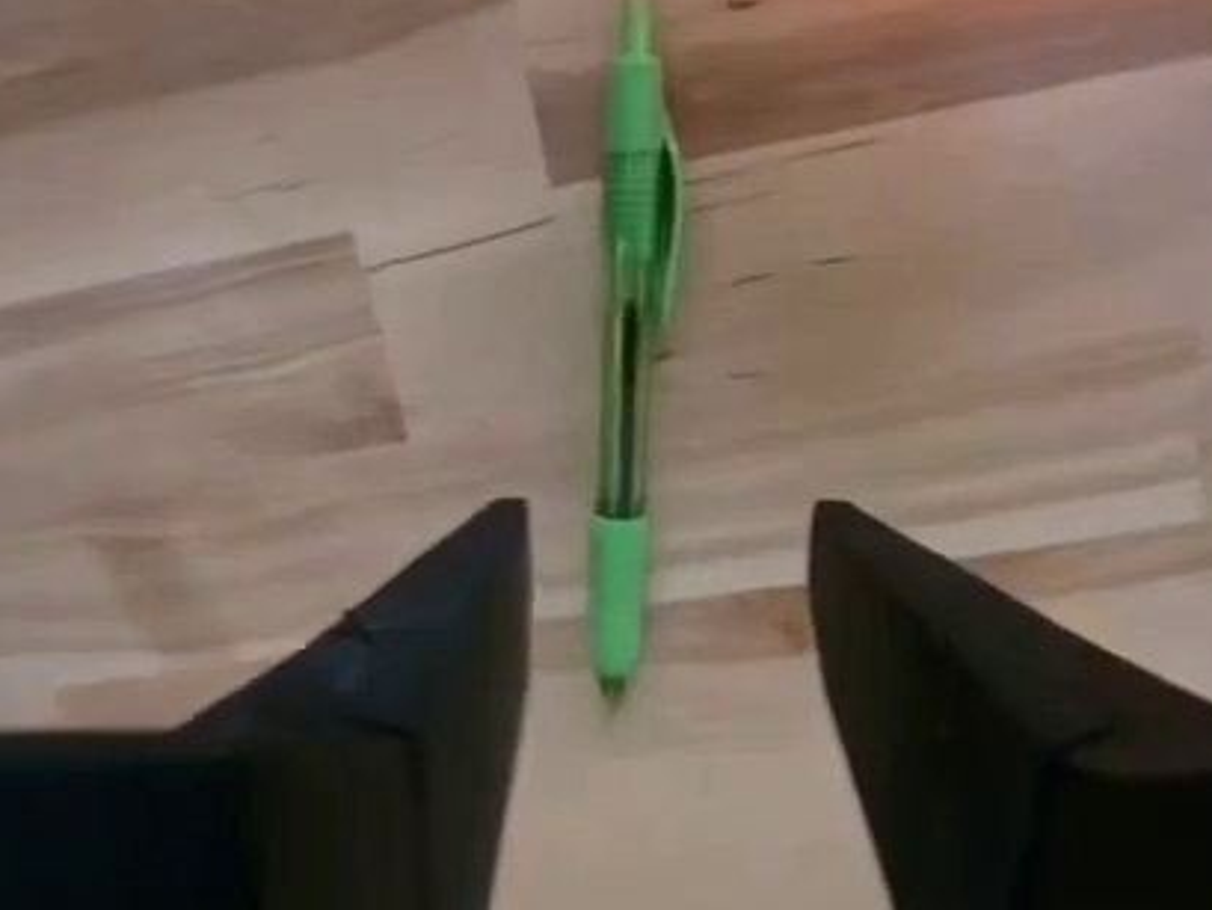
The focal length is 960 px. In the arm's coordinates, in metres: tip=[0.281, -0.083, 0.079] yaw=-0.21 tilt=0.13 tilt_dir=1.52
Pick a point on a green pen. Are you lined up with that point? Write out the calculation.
Green pen: at (629, 363)
Spot straight below the gripper: (658, 391)
Offset right in the picture ~ -0.005 m
Offset up in the picture ~ 0.006 m
Picture right, in the arm's axes = (cos(yaw), sin(yaw)) = (cos(-0.21), sin(-0.21)) = (0.978, -0.208)
Picture up, in the arm's axes = (-sin(yaw), cos(yaw)) = (0.208, 0.978)
Move = offset right * picture right + offset up * picture up = -0.005 * (0.978, -0.208) + 0.006 * (0.208, 0.978) = (-0.004, 0.007) m
Goal = tip + move = (0.281, -0.083) + (-0.004, 0.007) = (0.277, -0.076) m
Distance to move = sqrt((-0.004)**2 + 0.007**2) = 0.008 m
Lined up (within 0.02 m)? 0.008 < 0.02, so yes
